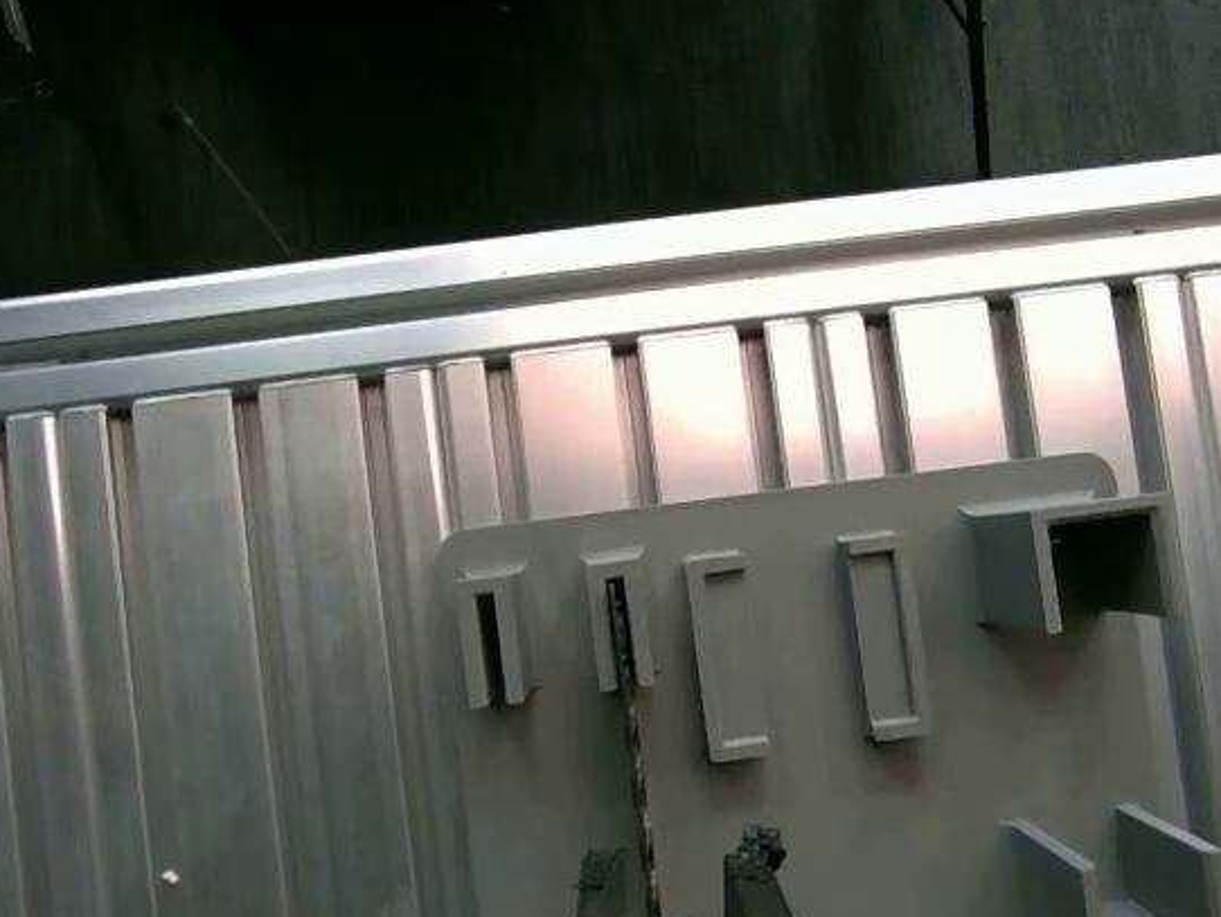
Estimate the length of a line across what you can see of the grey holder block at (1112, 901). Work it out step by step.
True span ≈ 5.0 cm
Edge pixels: (1026, 913), (1220, 888)
Span in the image = √((1220 - 1026)² + (913 - 888)²) = 196 px
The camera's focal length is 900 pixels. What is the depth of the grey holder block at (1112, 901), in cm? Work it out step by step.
Depth = focal length × true span / span in the image = 900 × 5.0 / 196 = 23.0 cm
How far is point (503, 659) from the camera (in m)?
0.25
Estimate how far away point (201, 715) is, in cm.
27.1
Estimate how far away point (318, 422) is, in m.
0.28
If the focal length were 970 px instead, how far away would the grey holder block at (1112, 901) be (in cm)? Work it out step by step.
Depth = focal length × true span / span in the image = 970 × 5.0 / 196 = 24.7 cm
